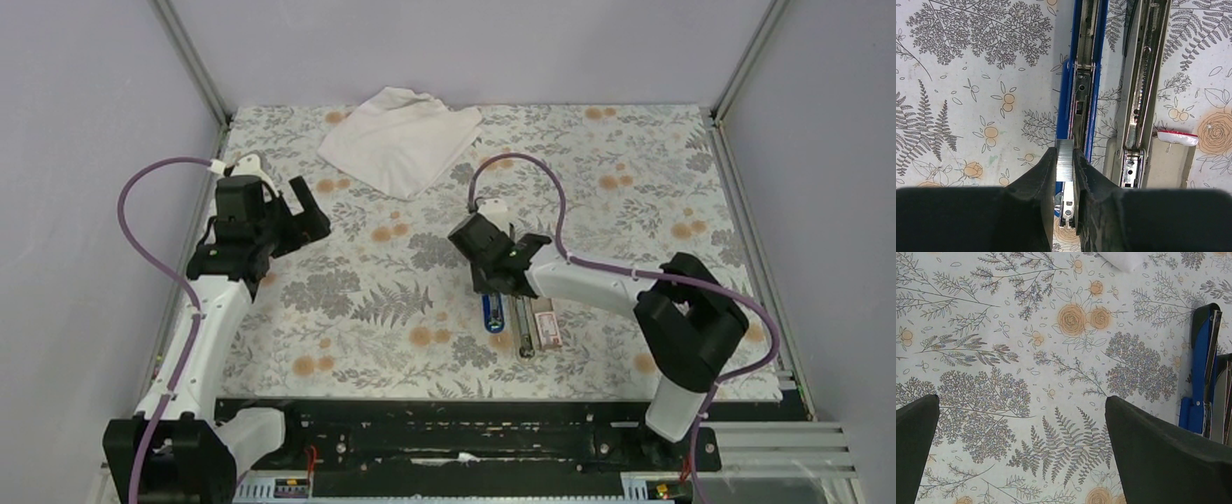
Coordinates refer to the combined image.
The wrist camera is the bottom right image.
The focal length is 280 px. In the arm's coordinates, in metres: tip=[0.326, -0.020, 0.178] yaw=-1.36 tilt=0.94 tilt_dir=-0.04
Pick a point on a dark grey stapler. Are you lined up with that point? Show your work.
Dark grey stapler: pixel (1224, 397)
Going straight down, the gripper lands at: (973, 384)
Error right in the image ≈ 0.350 m
Error up in the image ≈ -0.020 m
Image right, in the arm's axes = (cos(yaw), sin(yaw)) = (cos(-1.36), sin(-1.36)) = (0.209, -0.978)
Image up, in the arm's axes = (-sin(yaw), cos(yaw)) = (0.978, 0.209)
Move = error right × image right + error up × image up = 0.350 × (0.209, -0.978) + (-0.020) × (0.978, 0.209) = (0.054, -0.346) m
Target = tip + move = (0.326, -0.020) + (0.054, -0.346) = (0.380, -0.366) m
Distance to move = √(0.054² + (-0.346)²) = 0.350 m
Lined up (within 0.02 m)? 0.350 ≥ 0.02, so no
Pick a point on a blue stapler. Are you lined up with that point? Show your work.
Blue stapler: pixel (1201, 361)
Going straight down, the gripper lands at: (973, 384)
Error right in the image ≈ 0.313 m
Error up in the image ≈ 0.031 m
Image right, in the arm's axes = (cos(yaw), sin(yaw)) = (cos(-1.36), sin(-1.36)) = (0.209, -0.978)
Image up, in the arm's axes = (-sin(yaw), cos(yaw)) = (0.978, 0.209)
Move = error right × image right + error up × image up = 0.313 × (0.209, -0.978) + 0.031 × (0.978, 0.209) = (0.096, -0.300) m
Target = tip + move = (0.326, -0.020) + (0.096, -0.300) = (0.422, -0.320) m
Distance to move = √(0.096² + (-0.300)²) = 0.315 m
Lined up (within 0.02 m)? 0.315 ≥ 0.02, so no
